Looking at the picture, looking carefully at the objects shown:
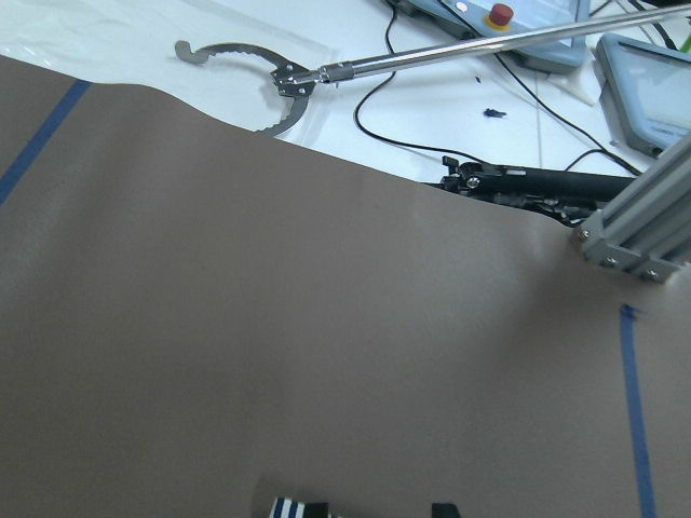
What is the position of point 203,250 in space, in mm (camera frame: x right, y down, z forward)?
(-83, -6, 292)

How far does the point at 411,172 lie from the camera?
1.702ft

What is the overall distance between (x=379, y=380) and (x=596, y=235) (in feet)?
0.618

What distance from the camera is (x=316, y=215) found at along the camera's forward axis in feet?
1.068

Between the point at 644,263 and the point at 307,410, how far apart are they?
0.837ft

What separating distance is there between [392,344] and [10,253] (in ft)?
0.697

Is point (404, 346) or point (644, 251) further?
point (644, 251)

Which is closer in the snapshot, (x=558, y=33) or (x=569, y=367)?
(x=569, y=367)

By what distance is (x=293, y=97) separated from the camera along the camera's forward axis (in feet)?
1.726

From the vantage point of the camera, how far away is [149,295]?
0.889 ft

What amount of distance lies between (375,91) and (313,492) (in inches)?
17.87

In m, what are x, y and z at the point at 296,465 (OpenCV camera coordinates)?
(-0.024, 0.099, 0.245)

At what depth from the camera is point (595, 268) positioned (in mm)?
360

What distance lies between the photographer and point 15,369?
0.775ft

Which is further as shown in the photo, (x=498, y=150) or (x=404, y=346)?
(x=498, y=150)

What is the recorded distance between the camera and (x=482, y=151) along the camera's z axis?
56.2 centimetres

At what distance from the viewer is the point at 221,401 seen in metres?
0.251
